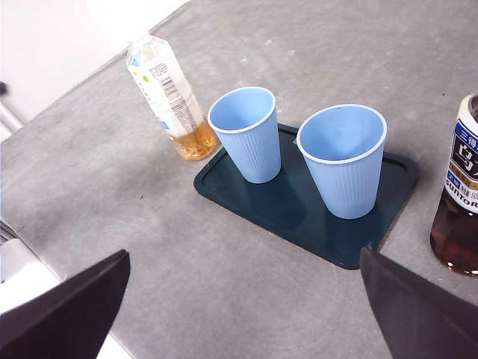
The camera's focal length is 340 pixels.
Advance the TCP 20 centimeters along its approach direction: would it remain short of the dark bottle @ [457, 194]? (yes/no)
no
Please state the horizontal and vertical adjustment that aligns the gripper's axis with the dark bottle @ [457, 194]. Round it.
16 centimeters to the right; 3 centimeters down
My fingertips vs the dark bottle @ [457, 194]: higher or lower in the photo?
lower
